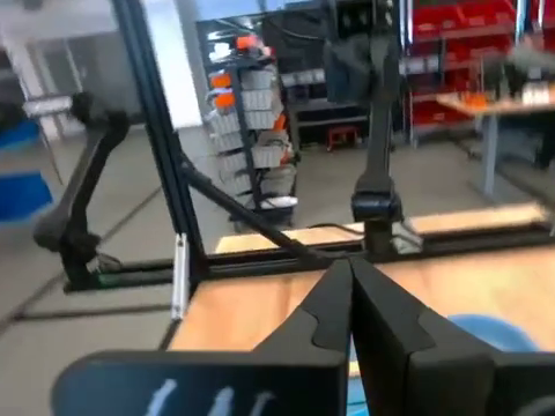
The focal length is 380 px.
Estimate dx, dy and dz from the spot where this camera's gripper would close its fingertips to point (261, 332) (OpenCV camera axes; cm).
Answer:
(-4.3, 17.2, 47.0)

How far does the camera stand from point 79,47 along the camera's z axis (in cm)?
415.9

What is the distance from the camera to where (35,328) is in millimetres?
2043

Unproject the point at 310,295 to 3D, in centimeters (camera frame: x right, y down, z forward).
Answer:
(0.7, 1.9, 8.0)

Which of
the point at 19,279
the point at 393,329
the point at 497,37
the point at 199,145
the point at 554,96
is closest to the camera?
the point at 393,329

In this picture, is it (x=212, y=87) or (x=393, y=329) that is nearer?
(x=393, y=329)

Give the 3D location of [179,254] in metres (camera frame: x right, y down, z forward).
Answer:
(-0.174, 0.085, 0.690)

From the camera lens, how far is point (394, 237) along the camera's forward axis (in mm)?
724

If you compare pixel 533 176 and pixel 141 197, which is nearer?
pixel 533 176

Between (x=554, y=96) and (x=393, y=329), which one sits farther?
(x=554, y=96)

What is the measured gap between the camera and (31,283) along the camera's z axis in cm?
251.8

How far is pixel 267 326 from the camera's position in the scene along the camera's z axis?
1.933 ft

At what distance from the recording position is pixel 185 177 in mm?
659

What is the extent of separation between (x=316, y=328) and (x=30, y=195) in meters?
3.500

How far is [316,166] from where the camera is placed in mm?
3777

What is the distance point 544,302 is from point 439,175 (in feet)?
9.280

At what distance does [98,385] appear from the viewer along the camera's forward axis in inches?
1.45

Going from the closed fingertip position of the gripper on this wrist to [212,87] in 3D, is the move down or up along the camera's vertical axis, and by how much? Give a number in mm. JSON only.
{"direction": "up", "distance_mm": 796}

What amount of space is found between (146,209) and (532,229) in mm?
3259

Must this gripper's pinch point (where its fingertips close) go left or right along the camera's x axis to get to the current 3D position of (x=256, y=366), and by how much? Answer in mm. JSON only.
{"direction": "left", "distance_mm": 22}

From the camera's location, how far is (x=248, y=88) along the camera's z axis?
2.416m

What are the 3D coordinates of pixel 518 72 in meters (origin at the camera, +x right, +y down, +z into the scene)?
(1.548, -0.874, 2.260)

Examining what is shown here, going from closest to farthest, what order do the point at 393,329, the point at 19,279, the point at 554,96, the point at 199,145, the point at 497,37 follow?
the point at 393,329 < the point at 554,96 < the point at 19,279 < the point at 497,37 < the point at 199,145

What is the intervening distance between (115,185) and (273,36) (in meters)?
2.213

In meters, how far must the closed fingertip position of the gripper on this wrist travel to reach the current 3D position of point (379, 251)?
0.613

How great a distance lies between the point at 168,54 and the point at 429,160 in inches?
125.06

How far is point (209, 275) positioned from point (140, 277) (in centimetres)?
14.0
